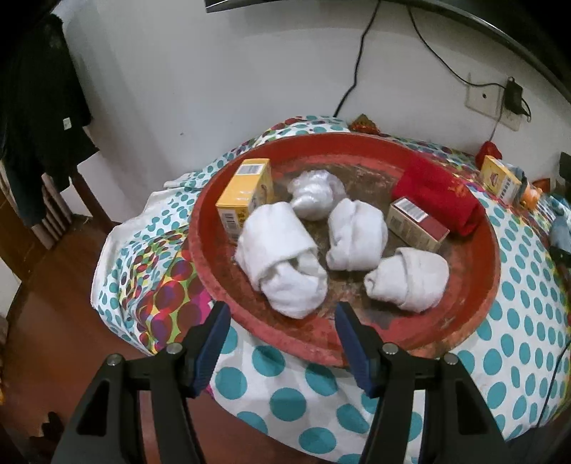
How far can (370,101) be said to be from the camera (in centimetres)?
35.5

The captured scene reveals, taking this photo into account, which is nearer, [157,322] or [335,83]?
[157,322]

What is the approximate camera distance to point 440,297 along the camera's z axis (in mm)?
132

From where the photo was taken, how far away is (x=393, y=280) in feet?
0.468

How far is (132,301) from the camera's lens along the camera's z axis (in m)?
0.274

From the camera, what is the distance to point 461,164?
0.305m

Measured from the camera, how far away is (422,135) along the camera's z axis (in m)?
0.363

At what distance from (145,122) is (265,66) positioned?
45.9 centimetres

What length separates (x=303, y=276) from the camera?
14.6 cm

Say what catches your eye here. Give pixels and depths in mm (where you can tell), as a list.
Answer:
- small red-ended box (415, 225): 175 mm
- folded red cloth (439, 195): 188 mm
- yellow carton (246, 195): 185 mm
- crumpled white wad (316, 195): 206 mm
- red tray (478, 285)

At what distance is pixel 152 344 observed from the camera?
293 mm

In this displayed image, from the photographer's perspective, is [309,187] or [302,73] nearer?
[309,187]

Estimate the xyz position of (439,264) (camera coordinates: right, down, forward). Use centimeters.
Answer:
(12.6, 1.5, 14.1)

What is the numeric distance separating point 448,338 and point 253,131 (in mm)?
557

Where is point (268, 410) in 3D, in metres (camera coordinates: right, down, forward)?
(-0.009, 0.110, 0.117)

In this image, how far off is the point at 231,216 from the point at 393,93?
416mm

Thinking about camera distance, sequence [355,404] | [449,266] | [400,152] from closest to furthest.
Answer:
[355,404] < [449,266] < [400,152]

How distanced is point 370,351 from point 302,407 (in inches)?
3.17
